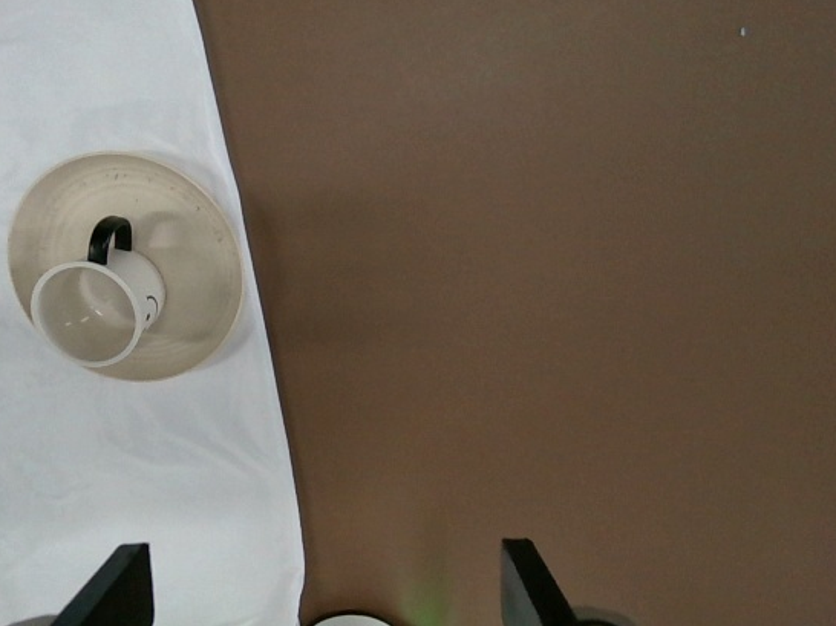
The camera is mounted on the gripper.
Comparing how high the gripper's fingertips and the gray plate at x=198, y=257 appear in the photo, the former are lower.
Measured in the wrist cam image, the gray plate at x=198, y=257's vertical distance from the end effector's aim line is 87 mm up.
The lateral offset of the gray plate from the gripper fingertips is 143 mm left.
